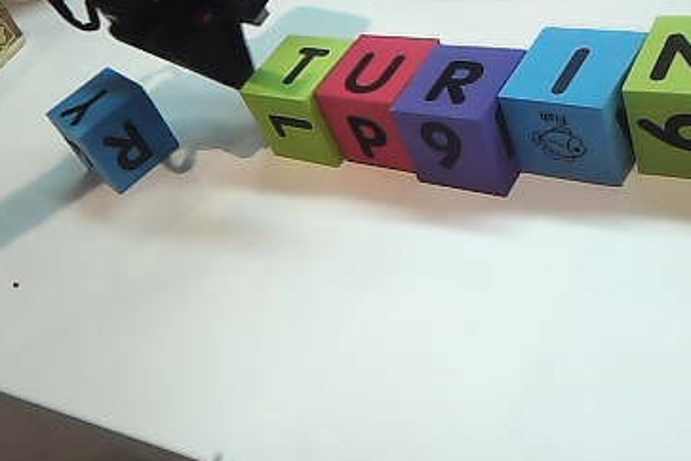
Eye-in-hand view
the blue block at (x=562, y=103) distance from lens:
37.3 centimetres
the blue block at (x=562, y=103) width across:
5.1 centimetres
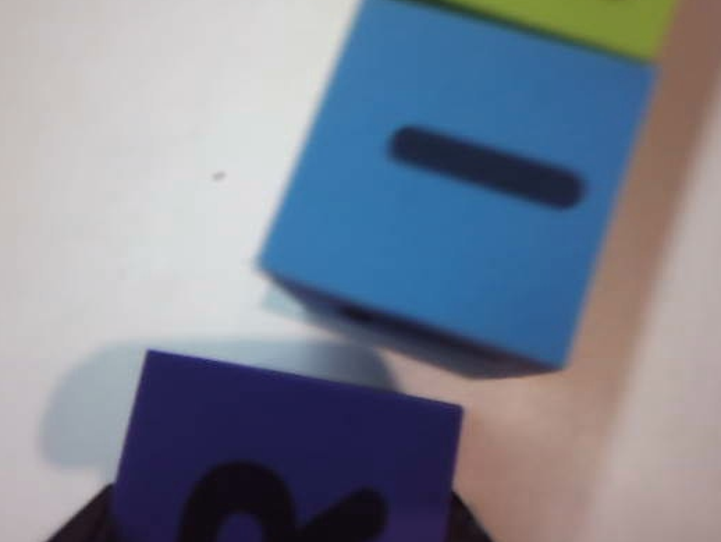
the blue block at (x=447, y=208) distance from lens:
10.0 centimetres
